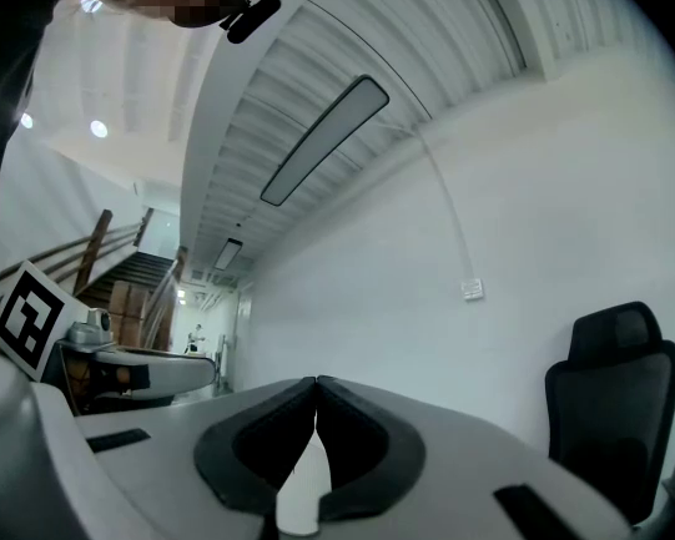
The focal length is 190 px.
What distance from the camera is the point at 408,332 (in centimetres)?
95.4

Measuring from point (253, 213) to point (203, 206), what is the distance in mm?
715

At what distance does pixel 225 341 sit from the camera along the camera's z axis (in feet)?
11.793

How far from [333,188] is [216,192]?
4.706 feet

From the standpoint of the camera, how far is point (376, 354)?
104.5cm

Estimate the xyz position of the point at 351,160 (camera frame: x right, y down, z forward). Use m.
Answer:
(0.150, -1.080, 1.707)

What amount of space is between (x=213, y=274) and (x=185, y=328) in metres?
1.407

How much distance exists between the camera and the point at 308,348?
1.521 meters

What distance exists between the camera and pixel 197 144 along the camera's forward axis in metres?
1.191

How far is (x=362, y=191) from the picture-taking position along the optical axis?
5.466 feet

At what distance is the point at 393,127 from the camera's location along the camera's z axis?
1.344 metres

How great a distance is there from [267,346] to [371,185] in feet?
7.005

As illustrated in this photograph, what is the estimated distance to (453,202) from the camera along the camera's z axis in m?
0.975

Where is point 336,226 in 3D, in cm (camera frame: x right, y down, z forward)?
(-0.9, -42.9, 181.5)

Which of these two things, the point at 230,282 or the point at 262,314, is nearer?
the point at 262,314

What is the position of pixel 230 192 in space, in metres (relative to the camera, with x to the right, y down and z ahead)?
(-1.283, -0.958, 1.968)

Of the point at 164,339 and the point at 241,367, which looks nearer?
the point at 164,339

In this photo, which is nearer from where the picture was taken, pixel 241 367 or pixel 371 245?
pixel 371 245

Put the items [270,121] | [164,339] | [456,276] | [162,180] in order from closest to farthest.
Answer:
[456,276]
[270,121]
[164,339]
[162,180]

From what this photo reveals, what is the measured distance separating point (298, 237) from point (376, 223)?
1.275 metres

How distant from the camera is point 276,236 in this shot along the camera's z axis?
2.899 m

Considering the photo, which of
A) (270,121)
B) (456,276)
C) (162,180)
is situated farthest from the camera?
(162,180)

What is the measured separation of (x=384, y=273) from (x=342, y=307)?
41.8 centimetres
